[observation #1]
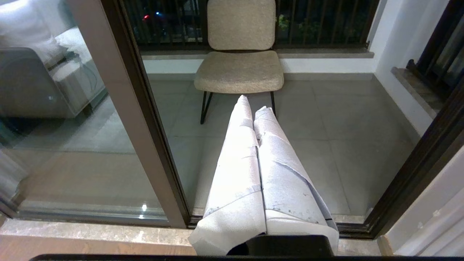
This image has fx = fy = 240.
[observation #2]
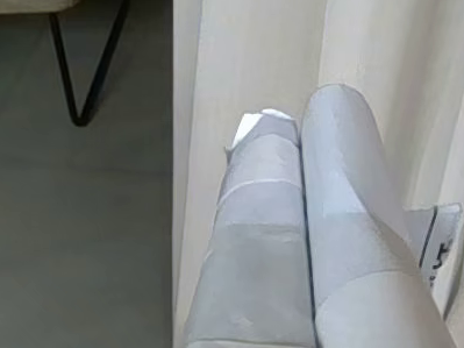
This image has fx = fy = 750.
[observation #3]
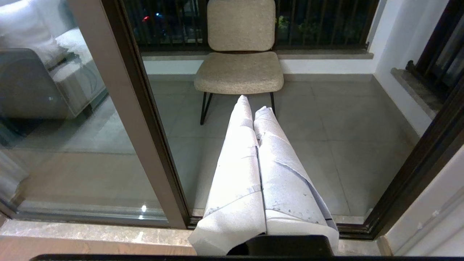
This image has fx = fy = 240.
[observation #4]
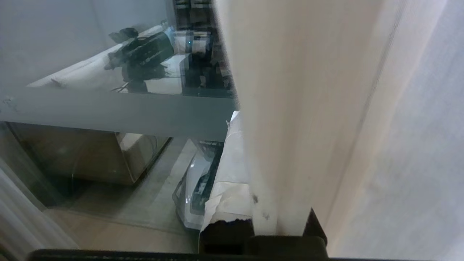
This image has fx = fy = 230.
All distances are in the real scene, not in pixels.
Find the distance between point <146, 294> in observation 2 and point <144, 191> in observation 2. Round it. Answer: 1 foot
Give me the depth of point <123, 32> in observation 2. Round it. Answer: That's 7 feet.
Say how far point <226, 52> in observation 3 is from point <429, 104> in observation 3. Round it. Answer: It comes to 5 feet.
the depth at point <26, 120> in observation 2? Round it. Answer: 6 feet or so.
